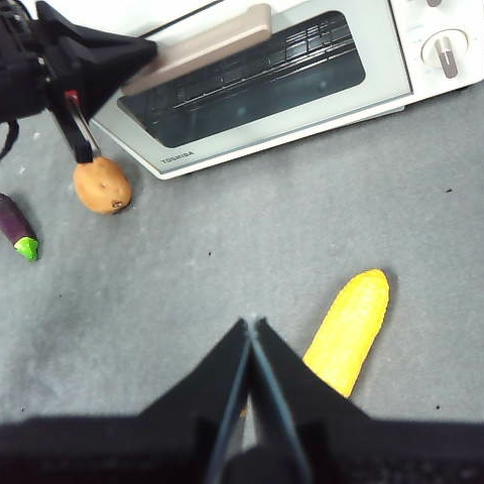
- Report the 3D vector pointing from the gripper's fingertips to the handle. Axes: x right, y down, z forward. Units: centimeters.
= -0.5, -17.8, 19.4
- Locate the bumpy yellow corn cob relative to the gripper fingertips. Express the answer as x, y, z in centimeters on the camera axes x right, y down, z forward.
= 6.1, 6.2, 21.3
